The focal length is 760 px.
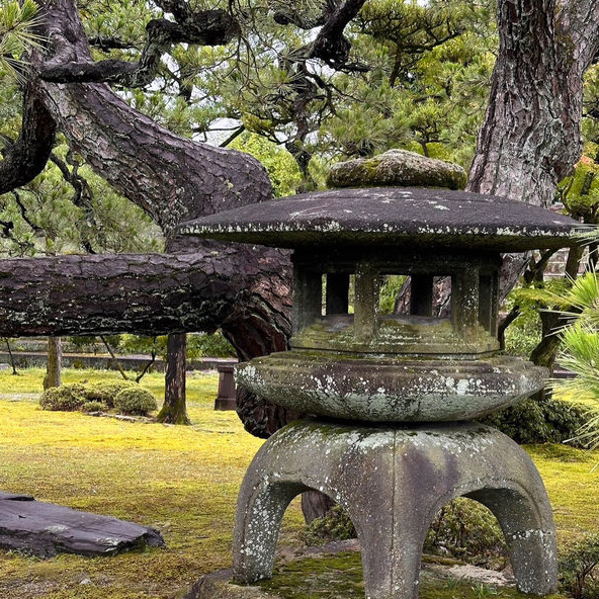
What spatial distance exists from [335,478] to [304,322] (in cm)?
88

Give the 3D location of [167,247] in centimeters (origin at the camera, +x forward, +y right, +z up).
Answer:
(522, -90, 36)

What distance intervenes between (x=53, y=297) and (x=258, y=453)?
1416 mm

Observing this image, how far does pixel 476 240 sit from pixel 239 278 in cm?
194

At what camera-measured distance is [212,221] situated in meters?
3.58

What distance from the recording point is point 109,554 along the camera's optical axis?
18.0 feet

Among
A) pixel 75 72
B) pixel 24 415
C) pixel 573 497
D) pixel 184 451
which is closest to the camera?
pixel 75 72

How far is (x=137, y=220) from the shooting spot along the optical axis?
9.07 m

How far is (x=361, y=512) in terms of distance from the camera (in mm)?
3456

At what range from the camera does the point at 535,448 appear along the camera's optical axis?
10.4m

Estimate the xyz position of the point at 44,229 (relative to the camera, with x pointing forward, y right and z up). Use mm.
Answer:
(9304, -3107, 855)

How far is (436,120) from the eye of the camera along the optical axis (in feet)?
29.0

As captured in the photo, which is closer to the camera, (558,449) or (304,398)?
(304,398)

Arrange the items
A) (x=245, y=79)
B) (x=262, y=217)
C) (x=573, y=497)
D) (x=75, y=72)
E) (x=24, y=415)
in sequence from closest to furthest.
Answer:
(x=262, y=217), (x=75, y=72), (x=245, y=79), (x=573, y=497), (x=24, y=415)

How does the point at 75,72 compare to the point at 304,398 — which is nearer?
the point at 304,398

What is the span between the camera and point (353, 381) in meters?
3.48

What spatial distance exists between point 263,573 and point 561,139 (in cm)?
339

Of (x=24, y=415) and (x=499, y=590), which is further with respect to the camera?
(x=24, y=415)

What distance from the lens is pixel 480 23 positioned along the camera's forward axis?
25.9ft

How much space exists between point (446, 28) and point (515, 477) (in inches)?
313

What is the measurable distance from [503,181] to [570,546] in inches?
99.0

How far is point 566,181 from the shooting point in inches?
422

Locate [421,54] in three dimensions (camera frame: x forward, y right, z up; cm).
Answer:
(1077, 172, 347)
